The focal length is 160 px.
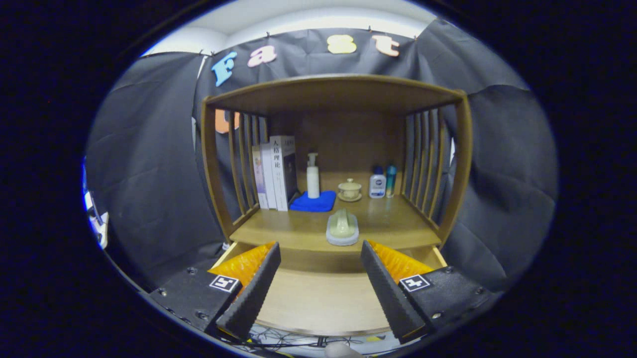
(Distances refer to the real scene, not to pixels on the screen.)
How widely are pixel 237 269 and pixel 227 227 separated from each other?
318 mm

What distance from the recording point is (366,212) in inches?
19.05

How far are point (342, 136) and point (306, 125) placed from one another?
145mm

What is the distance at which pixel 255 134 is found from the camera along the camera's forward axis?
0.485 m

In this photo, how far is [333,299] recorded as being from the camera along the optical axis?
25.7 cm

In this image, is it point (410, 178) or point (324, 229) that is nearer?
point (324, 229)

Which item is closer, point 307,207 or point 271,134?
point 307,207

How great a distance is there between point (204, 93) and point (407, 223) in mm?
1499

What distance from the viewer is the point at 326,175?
0.624 meters

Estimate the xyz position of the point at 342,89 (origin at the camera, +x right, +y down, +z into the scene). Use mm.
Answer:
(41, -224, 284)

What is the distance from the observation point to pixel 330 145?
1.931 feet

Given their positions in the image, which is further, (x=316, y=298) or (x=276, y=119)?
(x=276, y=119)

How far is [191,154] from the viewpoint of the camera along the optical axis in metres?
0.860

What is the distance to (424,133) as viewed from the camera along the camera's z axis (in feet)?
1.243

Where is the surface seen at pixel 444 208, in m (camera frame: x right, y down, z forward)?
(0.739, 0.188, 0.755)

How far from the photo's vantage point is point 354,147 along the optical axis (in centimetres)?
58.1

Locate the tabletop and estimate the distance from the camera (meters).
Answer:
[397, 223], 0.396 meters

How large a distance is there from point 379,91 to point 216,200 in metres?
0.464
